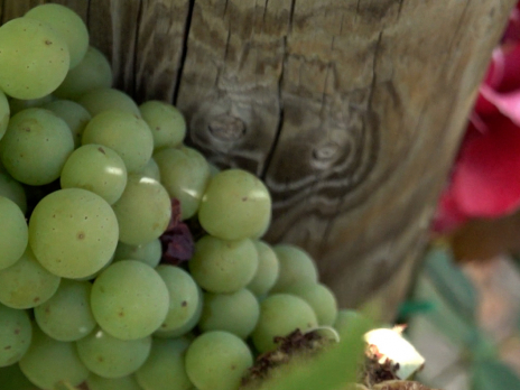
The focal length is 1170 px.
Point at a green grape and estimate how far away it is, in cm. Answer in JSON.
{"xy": [73, 233], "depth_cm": 18.6}
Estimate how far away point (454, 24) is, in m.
0.221
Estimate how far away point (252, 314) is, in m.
0.217
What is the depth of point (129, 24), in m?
0.218
